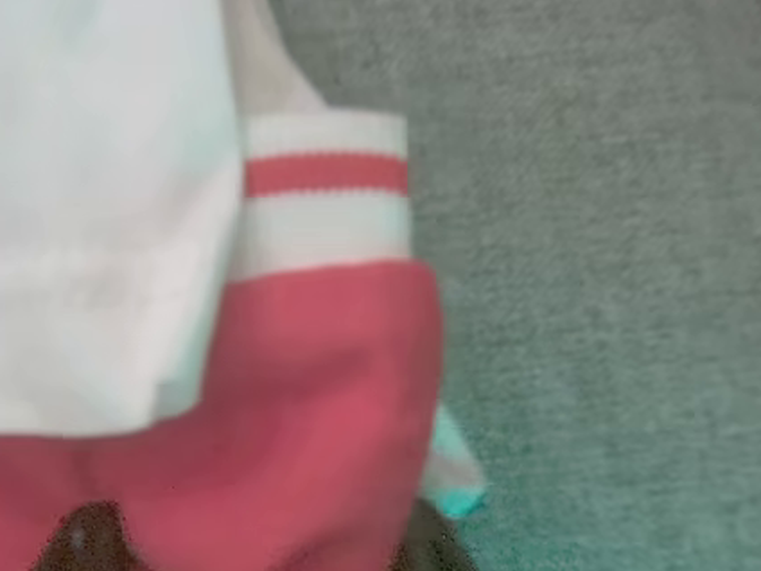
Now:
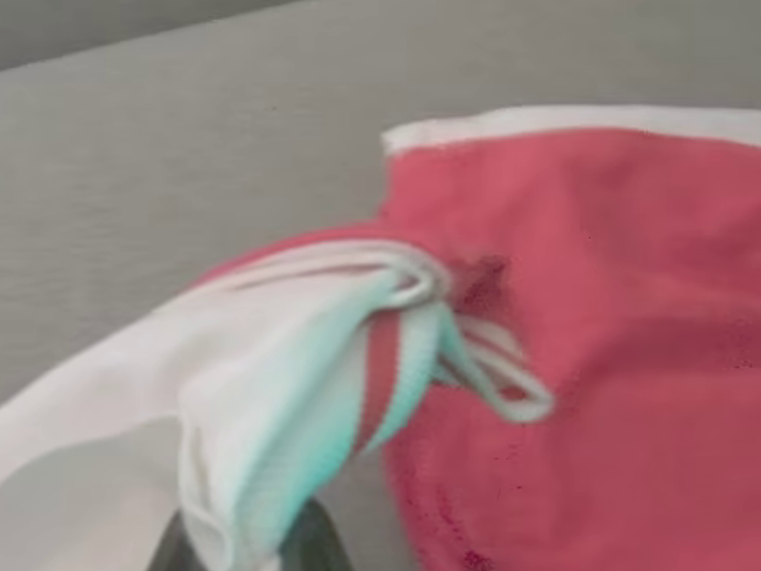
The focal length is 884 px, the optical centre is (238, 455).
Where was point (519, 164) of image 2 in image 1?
out of view
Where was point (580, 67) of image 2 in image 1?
out of view
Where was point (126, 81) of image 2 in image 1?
out of view
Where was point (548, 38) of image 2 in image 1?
out of view
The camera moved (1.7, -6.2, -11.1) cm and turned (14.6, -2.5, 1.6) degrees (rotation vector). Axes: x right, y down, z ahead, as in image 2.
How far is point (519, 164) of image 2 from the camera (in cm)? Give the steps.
In image 1: out of view, so can't triangulate
Depth by eye: about 22.8 cm
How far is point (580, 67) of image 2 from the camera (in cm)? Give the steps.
In image 1: out of view, so can't triangulate
Depth by eye: about 30.8 cm
